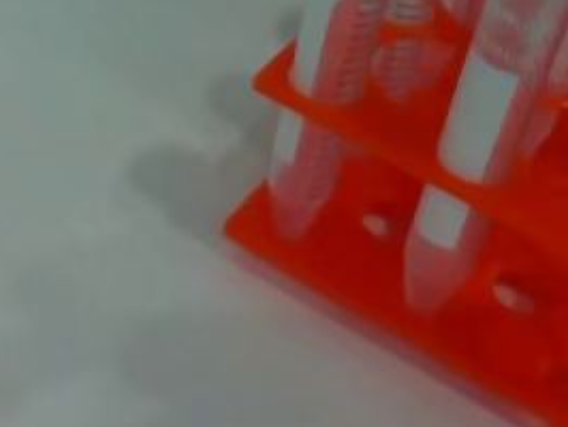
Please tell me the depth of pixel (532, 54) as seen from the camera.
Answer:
~237 millimeters
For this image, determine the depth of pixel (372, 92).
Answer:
~273 millimeters
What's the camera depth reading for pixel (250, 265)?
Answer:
~304 millimeters
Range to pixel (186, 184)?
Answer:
~318 millimeters
